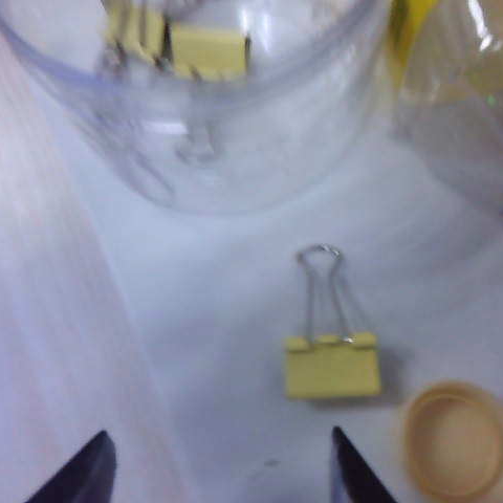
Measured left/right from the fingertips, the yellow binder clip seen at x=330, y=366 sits 2.5 centimeters to the right.
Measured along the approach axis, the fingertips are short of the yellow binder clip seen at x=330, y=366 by 3.4 centimeters.
